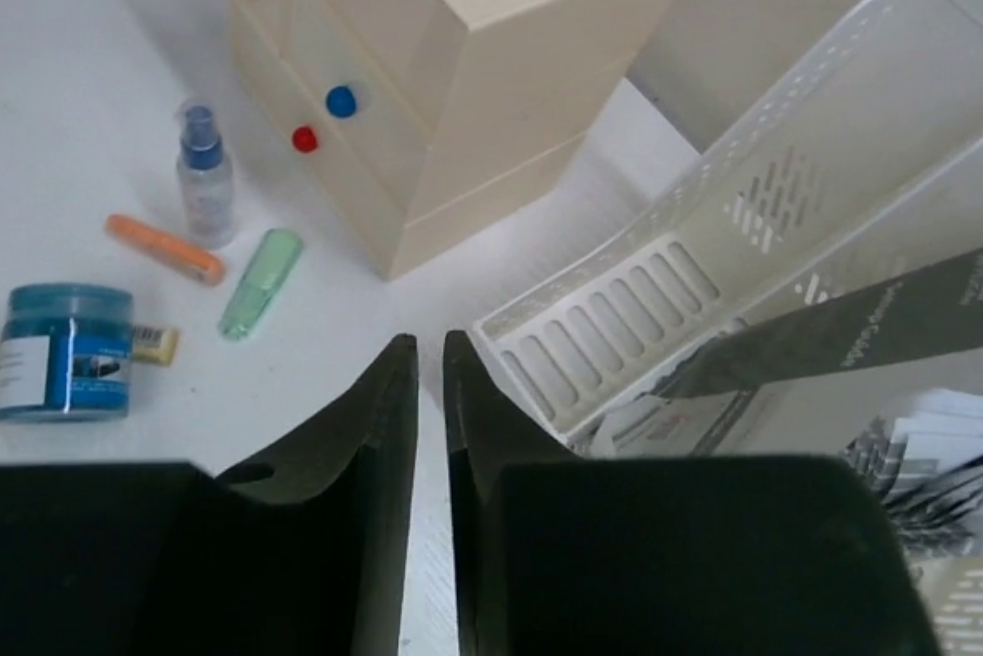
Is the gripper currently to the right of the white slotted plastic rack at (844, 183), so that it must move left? no
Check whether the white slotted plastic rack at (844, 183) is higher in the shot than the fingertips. Yes.
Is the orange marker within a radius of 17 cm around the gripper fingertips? no
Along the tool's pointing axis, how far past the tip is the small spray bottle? About 20.6 cm.
